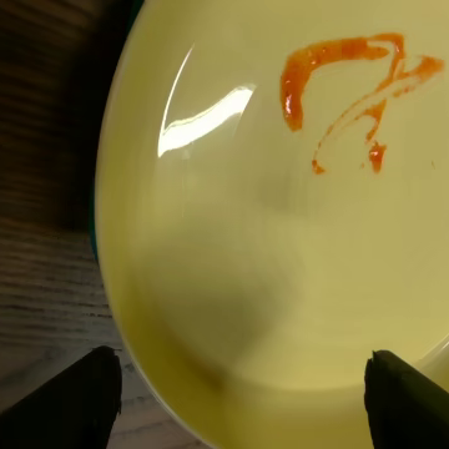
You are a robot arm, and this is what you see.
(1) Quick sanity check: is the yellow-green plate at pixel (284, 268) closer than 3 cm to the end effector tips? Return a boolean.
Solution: False
